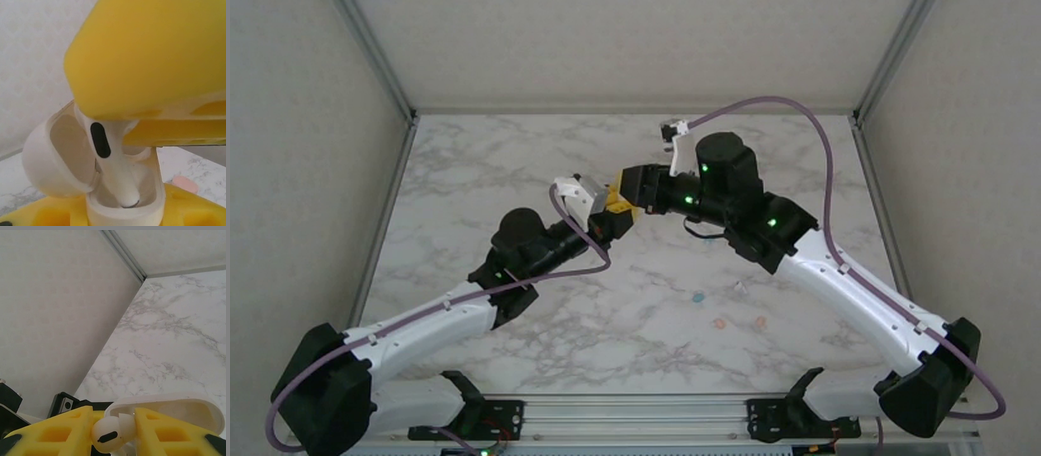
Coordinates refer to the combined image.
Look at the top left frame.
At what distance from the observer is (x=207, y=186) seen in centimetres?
55.4

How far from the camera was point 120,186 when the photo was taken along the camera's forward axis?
0.061 meters

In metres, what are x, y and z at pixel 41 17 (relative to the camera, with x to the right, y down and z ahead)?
(-0.172, -0.227, 0.598)

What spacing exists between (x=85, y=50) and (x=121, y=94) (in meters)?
0.011

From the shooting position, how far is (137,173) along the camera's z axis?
0.075m

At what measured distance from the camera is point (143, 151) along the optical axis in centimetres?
8.8

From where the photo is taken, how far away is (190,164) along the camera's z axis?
633 millimetres

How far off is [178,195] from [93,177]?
0.028 meters

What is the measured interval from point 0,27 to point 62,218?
554mm

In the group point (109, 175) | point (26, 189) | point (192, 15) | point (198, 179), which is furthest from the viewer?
point (198, 179)

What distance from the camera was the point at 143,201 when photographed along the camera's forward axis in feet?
0.209

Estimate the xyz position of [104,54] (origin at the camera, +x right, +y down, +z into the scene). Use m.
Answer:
(-0.001, -0.010, 0.042)

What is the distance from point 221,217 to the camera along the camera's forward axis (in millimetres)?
61

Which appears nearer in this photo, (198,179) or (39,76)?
(198,179)

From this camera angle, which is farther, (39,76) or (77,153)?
(39,76)

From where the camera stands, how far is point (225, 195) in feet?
1.740

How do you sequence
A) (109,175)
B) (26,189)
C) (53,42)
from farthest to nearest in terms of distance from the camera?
(53,42), (26,189), (109,175)

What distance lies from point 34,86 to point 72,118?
23.89 inches

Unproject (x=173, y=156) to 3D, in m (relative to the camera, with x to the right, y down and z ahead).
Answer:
(0.166, 0.119, 0.663)

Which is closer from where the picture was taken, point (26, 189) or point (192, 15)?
point (192, 15)

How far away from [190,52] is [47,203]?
58mm

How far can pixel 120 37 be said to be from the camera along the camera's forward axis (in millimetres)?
40

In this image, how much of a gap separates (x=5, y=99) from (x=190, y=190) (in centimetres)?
47.3
